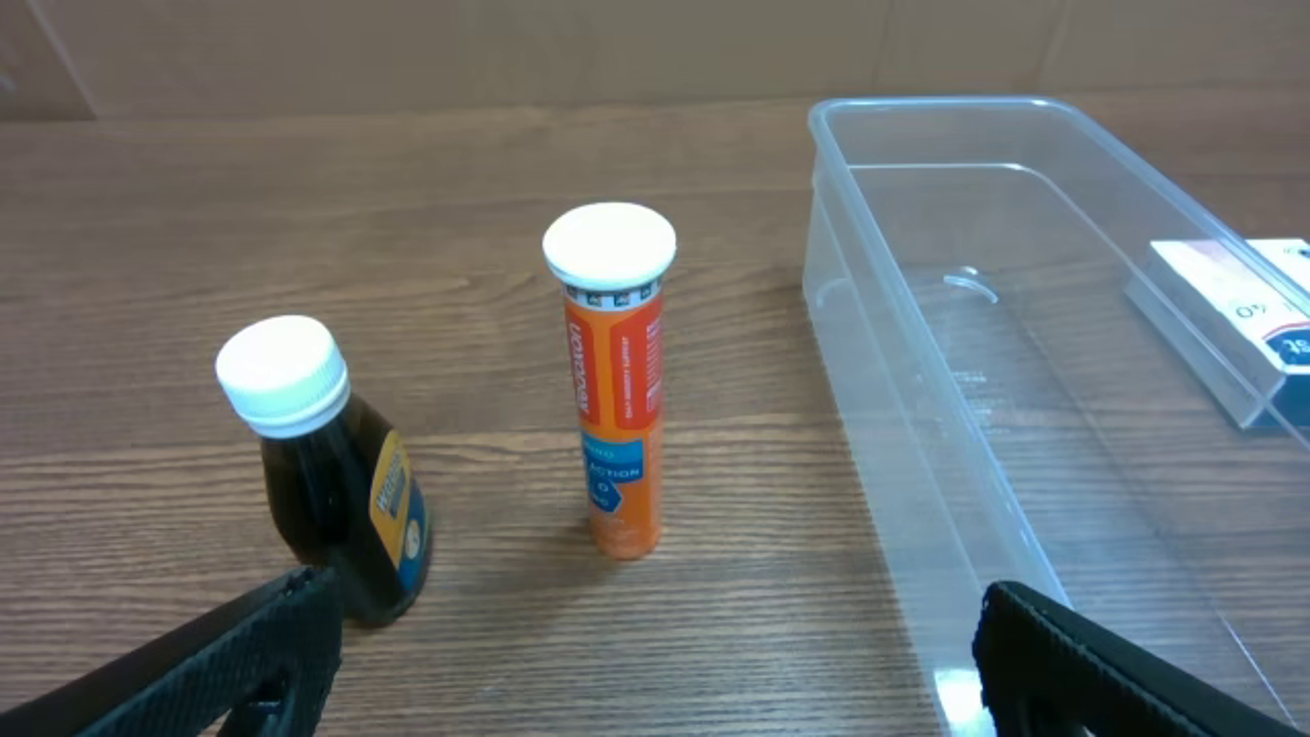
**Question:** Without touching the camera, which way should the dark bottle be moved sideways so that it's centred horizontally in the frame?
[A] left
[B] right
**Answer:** [B]

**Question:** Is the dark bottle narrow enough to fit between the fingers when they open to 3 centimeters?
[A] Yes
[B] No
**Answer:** [B]

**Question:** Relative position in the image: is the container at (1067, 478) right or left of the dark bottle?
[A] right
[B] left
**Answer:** [A]

